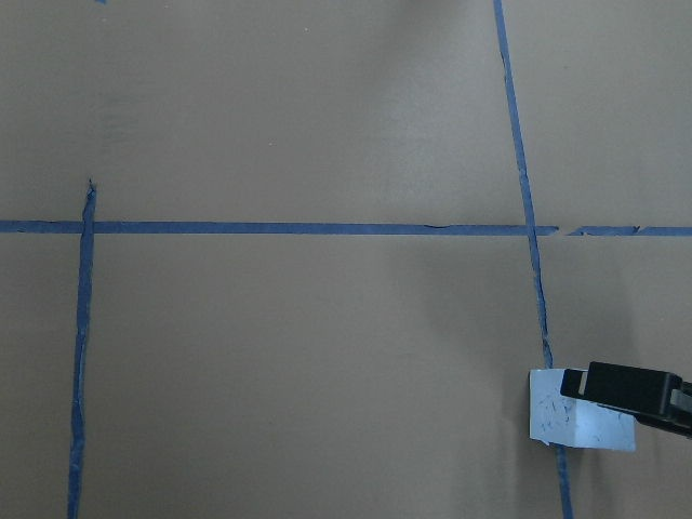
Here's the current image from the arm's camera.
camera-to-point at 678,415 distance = 33.4 cm
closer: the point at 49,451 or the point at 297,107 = the point at 49,451
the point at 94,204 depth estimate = 40.9 cm
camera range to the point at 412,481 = 42.1 cm
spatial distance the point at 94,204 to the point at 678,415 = 45.8 cm
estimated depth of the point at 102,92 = 43.0 cm
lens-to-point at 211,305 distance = 41.4 cm
